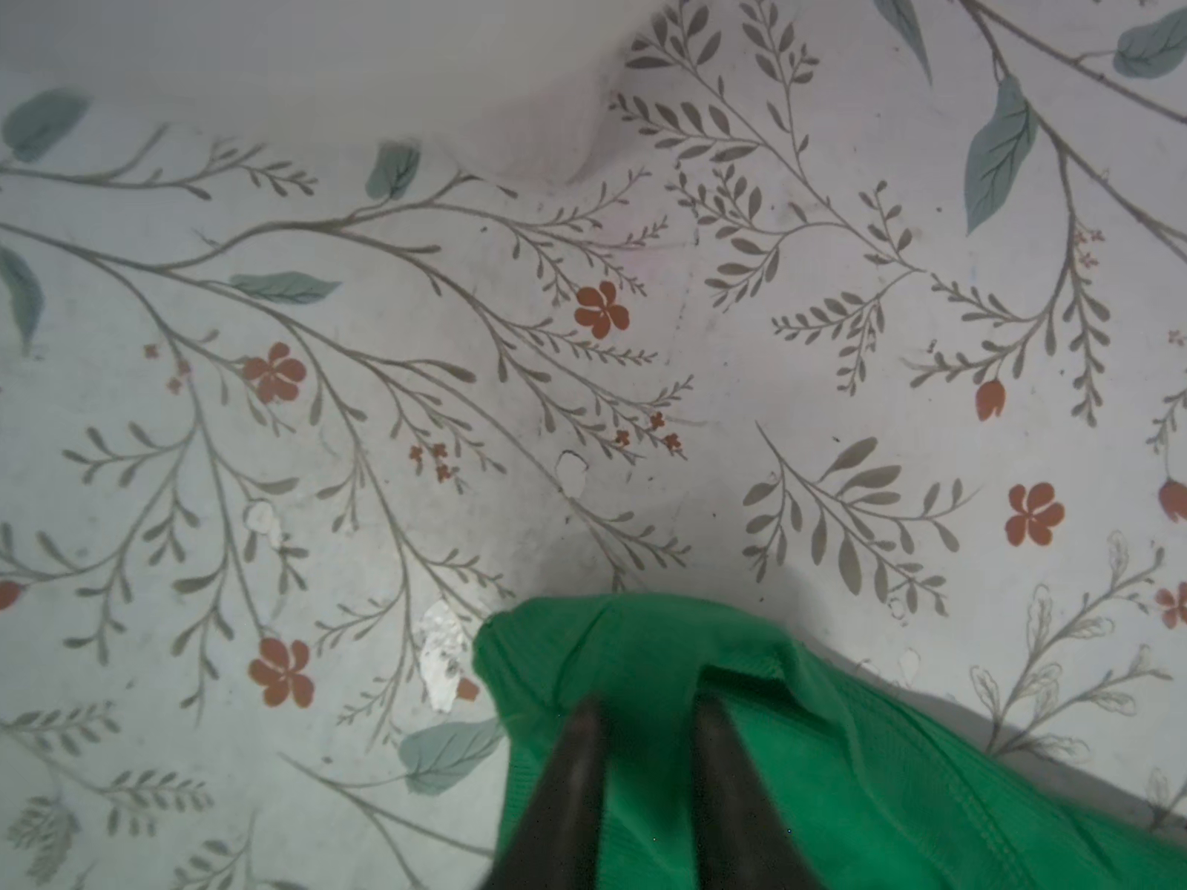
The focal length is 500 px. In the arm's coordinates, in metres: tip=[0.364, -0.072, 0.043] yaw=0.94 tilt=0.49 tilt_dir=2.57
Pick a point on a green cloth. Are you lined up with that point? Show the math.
Green cloth: at (970, 832)
Where the gripper would land: (660, 650)
Gap right in the picture ~ 0.081 m
Gap up in the picture ~ -0.045 m
Picture right, in the arm's axes = (cos(yaw), sin(yaw)) = (cos(0.94), sin(0.94)) = (0.590, 0.808)
Picture up, in the arm's axes = (-sin(yaw), cos(yaw)) = (-0.808, 0.590)
Move = gap right * picture right + gap up * picture up = 0.081 * (0.590, 0.808) + (-0.045) * (-0.808, 0.590) = (0.084, 0.039) m
Target = tip + move = (0.364, -0.072) + (0.084, 0.039) = (0.448, -0.033) m
Distance to move = sqrt(0.084**2 + 0.039**2) = 0.093 m
Lined up (within 0.02 m)? 0.093 >= 0.02, so no
